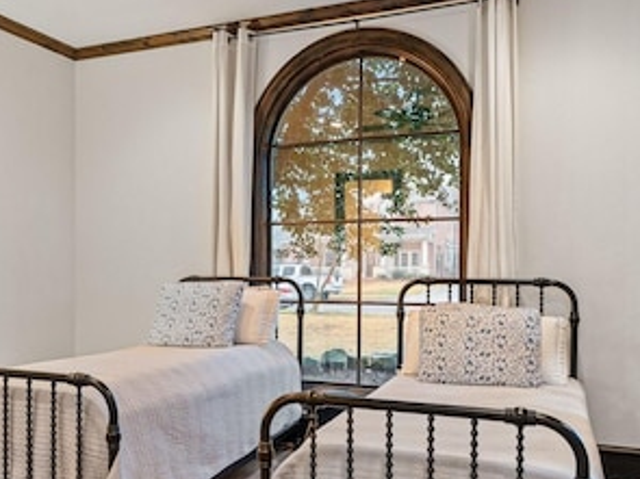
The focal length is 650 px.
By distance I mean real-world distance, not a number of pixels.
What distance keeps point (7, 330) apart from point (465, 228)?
319 cm

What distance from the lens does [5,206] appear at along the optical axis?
4.47 meters

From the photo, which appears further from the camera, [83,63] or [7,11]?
[83,63]

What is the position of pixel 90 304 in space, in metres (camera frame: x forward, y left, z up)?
(5.03, 1.82, -0.52)

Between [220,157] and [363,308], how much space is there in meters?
1.43

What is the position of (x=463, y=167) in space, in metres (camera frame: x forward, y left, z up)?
(4.11, -0.88, 0.44)

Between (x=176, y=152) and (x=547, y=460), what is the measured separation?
357 cm

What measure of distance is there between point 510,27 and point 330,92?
48.6 inches

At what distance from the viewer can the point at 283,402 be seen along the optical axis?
2079 millimetres

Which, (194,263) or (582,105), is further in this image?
(194,263)

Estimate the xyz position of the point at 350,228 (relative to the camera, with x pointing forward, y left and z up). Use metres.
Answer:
(4.39, -0.20, 0.06)

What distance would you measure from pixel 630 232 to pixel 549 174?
543mm

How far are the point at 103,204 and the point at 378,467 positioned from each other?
11.9 ft

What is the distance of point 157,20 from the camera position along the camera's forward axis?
15.0 ft

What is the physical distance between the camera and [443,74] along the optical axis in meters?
4.13

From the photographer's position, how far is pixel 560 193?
3834 mm

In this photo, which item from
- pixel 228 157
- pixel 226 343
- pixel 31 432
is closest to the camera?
pixel 31 432

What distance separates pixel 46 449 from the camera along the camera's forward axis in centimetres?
254

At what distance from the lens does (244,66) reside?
4.52m

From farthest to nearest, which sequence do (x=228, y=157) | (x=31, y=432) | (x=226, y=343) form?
(x=228, y=157) → (x=226, y=343) → (x=31, y=432)

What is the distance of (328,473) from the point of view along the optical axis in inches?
84.3

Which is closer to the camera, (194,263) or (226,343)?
(226,343)

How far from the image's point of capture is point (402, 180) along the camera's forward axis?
429 centimetres
